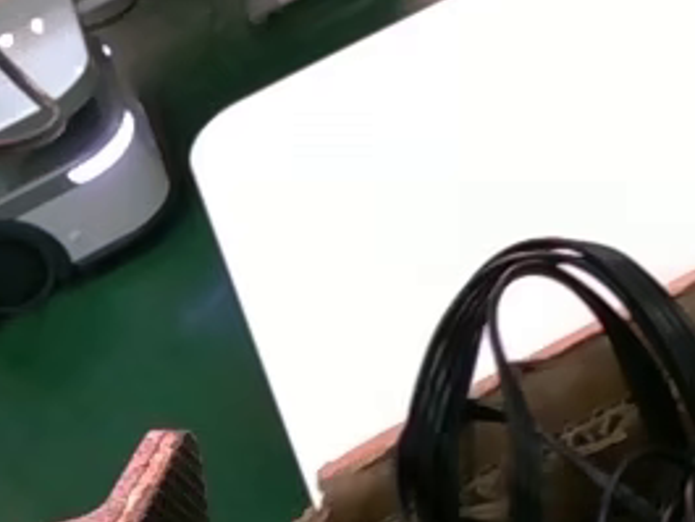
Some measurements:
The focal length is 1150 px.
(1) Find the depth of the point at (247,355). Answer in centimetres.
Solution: Estimated at 171 centimetres.
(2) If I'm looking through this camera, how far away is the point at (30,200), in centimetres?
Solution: 183 centimetres from the camera.
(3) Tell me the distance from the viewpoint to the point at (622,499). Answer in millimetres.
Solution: It's 189 millimetres away.
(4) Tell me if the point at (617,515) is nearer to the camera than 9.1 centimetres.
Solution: Nope.
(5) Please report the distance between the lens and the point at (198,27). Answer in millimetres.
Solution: It's roughly 2463 millimetres from the lens.
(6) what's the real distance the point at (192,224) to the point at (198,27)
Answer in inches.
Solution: 25 inches
